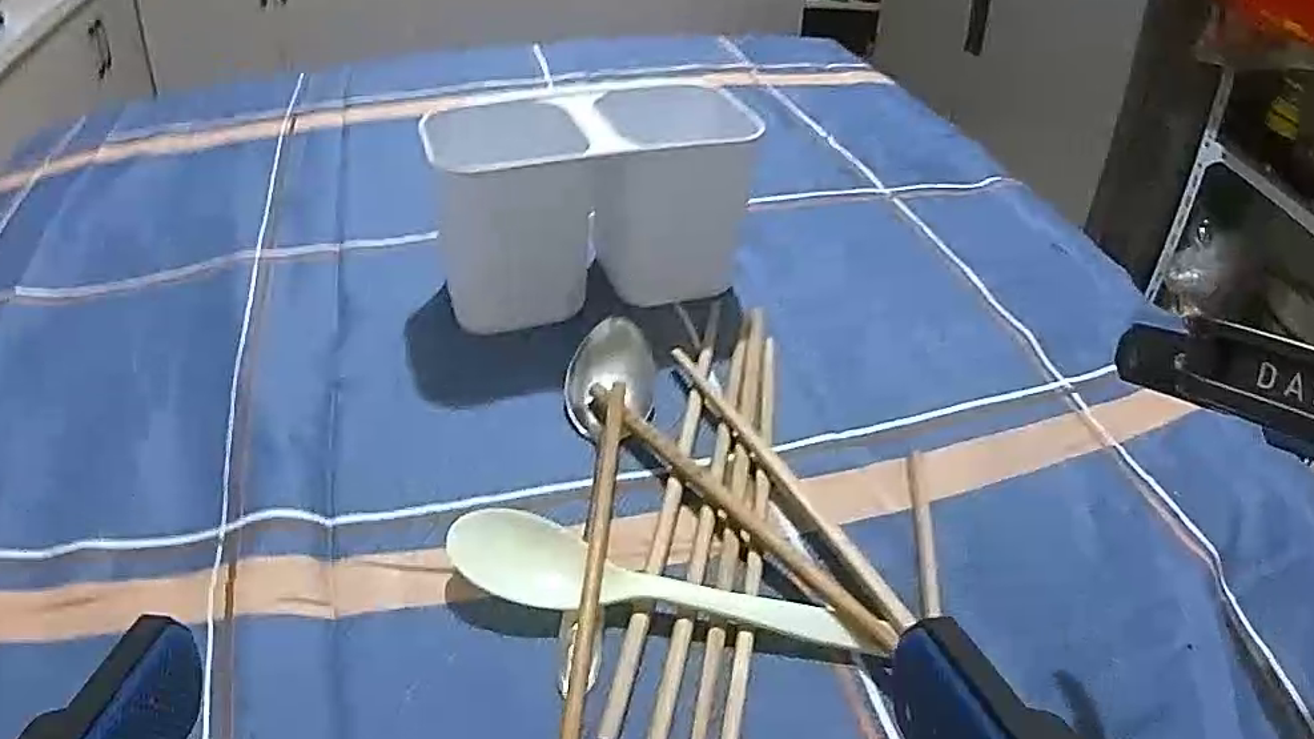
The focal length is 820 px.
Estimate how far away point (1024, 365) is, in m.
0.368
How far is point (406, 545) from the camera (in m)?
0.298
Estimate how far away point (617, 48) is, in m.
0.711
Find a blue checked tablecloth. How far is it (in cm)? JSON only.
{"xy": [49, 432], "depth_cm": 34.0}
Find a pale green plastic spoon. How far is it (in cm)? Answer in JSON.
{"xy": [555, 558], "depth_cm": 28.2}
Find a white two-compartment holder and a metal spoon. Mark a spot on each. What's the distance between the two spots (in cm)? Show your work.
White two-compartment holder: pixel (589, 205), depth ≈ 35.8 cm
Metal spoon: pixel (611, 372), depth ≈ 34.8 cm
Difference in the image plane ≈ 7.5 cm
Depth difference = 35.8 - 34.8 = 1.0 cm
Total distance = sqrt(difference in the image plane^2 + depth difference^2) = sqrt(7.5^2 + 1.0^2) = 7.6 cm
